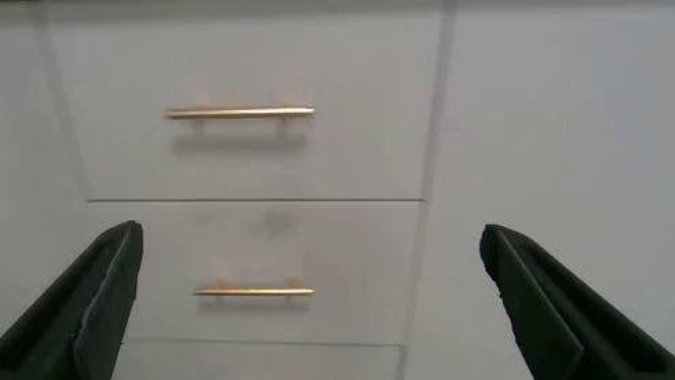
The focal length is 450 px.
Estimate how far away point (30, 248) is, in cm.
58.2
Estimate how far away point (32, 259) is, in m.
0.592
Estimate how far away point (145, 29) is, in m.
0.421
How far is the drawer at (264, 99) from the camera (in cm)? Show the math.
Physical span ≈ 36.8 cm
Edges: (68, 99), (430, 99)
Span in pixels = 430 - 68 = 362 px
Distance = focal length × physical span / span in pixels = 450 × 36.8 / 362 = 45.7 cm
